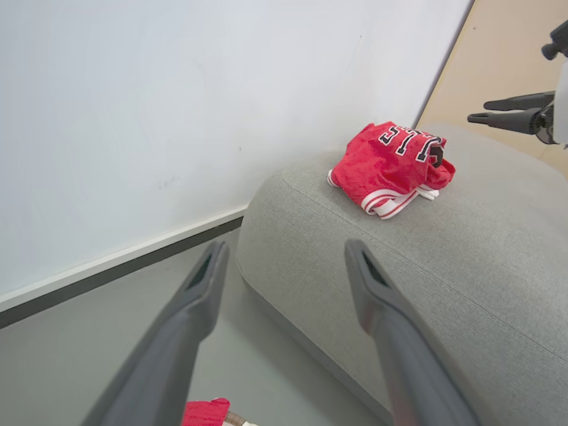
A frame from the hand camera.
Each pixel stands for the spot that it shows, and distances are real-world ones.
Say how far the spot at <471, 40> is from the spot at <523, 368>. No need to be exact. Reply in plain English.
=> Straight-line distance, the spot at <471, 40> to the spot at <523, 368>: 144 centimetres.
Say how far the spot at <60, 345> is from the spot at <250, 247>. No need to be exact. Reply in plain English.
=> Straight-line distance, the spot at <60, 345> to the spot at <250, 247>: 38 centimetres.
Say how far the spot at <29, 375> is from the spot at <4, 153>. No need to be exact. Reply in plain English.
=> Straight-line distance, the spot at <29, 375> to the spot at <4, 153>: 36 centimetres.
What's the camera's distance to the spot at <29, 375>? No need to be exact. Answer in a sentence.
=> Along the camera's viewing axis, the spot at <29, 375> is 43 centimetres out.
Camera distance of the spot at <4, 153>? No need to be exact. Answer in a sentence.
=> Measured from the camera, the spot at <4, 153> is 37 centimetres away.
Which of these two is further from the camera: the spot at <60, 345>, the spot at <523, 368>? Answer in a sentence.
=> From the camera's viewpoint, the farther of the spot at <60, 345> and the spot at <523, 368> is the spot at <60, 345>.
